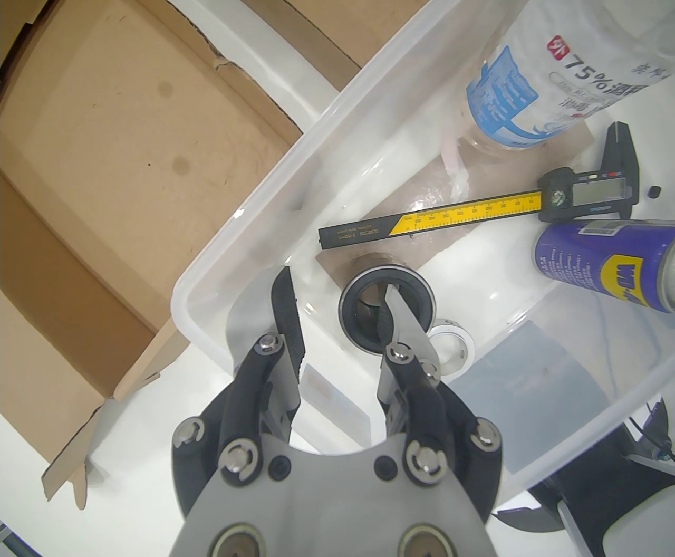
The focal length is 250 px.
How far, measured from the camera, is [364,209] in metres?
0.19

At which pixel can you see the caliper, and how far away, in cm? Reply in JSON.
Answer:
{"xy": [474, 204], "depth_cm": 17.5}

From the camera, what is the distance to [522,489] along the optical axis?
0.12m

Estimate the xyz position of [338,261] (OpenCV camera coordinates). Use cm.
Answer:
(0.5, -2.1, 20.0)

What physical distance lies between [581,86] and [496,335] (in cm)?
16.9

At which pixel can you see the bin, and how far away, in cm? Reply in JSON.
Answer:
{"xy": [315, 132], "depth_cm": 9.6}

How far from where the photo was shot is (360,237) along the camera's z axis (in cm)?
18.8

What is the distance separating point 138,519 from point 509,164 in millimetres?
552

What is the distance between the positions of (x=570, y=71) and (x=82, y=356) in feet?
1.04

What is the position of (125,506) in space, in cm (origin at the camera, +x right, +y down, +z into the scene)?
(-26.3, 27.6, 29.0)

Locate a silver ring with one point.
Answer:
(453, 344)

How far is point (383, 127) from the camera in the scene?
16.3 cm

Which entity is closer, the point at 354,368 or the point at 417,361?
the point at 417,361

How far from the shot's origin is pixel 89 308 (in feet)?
0.65

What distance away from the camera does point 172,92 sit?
183mm

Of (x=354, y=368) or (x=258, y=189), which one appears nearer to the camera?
(x=258, y=189)

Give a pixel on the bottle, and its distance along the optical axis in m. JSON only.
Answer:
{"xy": [527, 90], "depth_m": 0.103}

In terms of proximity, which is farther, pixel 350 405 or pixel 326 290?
pixel 326 290

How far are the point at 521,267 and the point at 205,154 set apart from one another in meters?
0.26

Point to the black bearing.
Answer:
[348, 315]

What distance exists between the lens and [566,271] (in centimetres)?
15.6

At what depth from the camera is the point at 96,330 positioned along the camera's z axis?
0.632 ft
